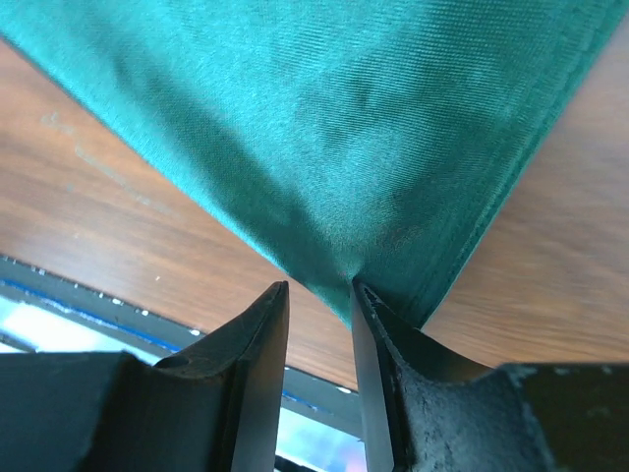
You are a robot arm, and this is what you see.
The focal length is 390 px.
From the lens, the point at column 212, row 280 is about 19.8 cm away.
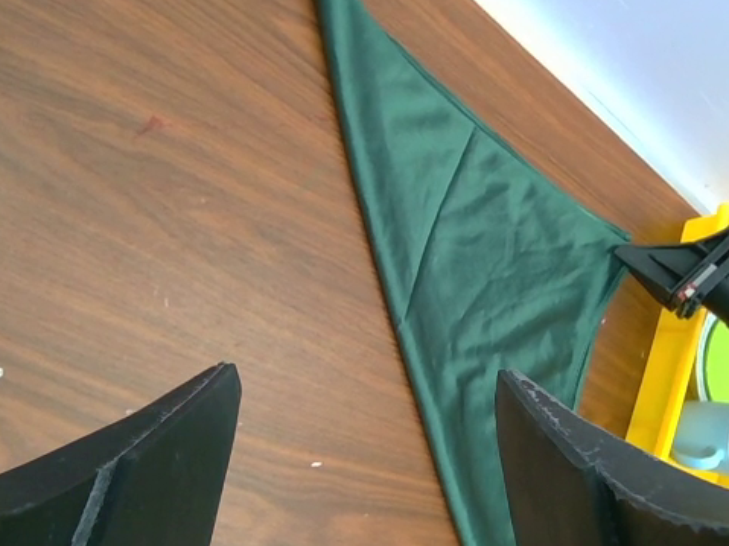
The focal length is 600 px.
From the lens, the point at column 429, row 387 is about 53.6 cm away.
